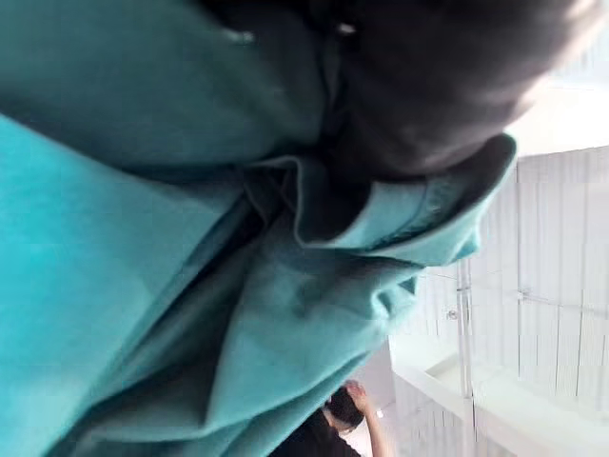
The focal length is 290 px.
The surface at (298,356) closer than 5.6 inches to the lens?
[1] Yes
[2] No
1
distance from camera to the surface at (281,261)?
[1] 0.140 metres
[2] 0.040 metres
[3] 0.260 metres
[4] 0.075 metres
4
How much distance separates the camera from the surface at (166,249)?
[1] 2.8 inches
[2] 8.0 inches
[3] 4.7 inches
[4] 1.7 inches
1
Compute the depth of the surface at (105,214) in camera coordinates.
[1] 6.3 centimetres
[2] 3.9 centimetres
1
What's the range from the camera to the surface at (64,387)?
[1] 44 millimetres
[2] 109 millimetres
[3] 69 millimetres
3
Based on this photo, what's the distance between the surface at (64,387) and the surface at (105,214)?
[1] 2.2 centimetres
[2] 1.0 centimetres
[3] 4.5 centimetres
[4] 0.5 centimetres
3
